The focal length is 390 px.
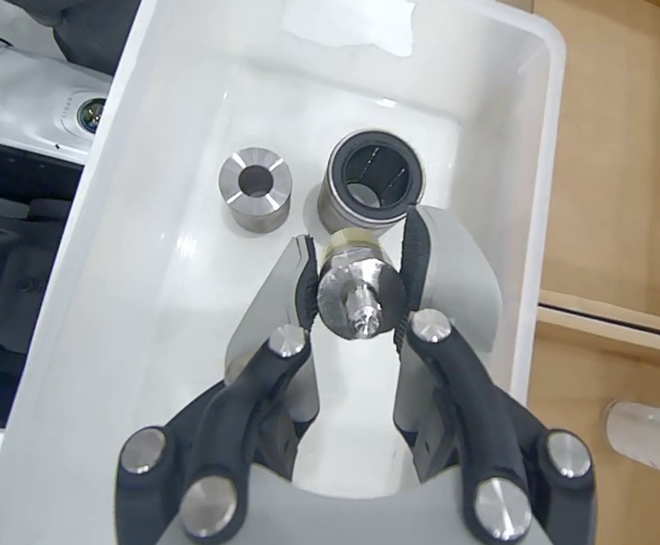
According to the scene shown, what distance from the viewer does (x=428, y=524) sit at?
0.058 meters

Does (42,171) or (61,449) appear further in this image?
(42,171)

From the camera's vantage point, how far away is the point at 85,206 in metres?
0.156

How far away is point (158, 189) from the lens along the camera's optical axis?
0.750ft

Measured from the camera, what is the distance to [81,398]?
0.652 ft

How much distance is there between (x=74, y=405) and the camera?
19.1cm

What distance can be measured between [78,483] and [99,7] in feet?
1.449

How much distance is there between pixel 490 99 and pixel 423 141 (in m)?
0.055

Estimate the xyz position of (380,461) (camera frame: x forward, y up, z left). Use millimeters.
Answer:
(258, -121, -31)

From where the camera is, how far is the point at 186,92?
0.230 meters

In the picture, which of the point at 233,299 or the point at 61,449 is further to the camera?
the point at 233,299

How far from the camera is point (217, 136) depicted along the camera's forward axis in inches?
10.35

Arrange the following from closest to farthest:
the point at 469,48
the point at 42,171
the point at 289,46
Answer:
the point at 469,48, the point at 289,46, the point at 42,171

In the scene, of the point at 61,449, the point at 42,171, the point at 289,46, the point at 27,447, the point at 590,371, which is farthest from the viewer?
the point at 42,171

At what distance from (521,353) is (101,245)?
18.5cm

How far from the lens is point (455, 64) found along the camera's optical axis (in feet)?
0.735

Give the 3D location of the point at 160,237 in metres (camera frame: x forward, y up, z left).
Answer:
(0.247, 0.021, 0.104)

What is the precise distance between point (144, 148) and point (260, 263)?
99 millimetres

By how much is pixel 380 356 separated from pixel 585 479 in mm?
198

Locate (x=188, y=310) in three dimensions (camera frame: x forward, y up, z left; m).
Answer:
(0.253, -0.023, 0.088)

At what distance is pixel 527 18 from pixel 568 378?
0.239 metres

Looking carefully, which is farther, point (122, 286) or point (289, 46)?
point (289, 46)

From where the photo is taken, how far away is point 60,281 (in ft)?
0.507
